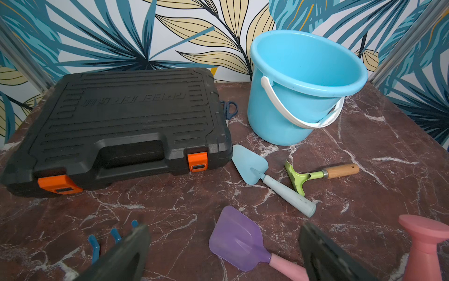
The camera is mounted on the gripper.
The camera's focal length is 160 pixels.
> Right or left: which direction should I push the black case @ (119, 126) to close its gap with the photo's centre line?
Right.
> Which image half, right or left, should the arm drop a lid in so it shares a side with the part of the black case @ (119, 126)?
Left.
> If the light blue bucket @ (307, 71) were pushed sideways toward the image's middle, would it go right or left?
Left.
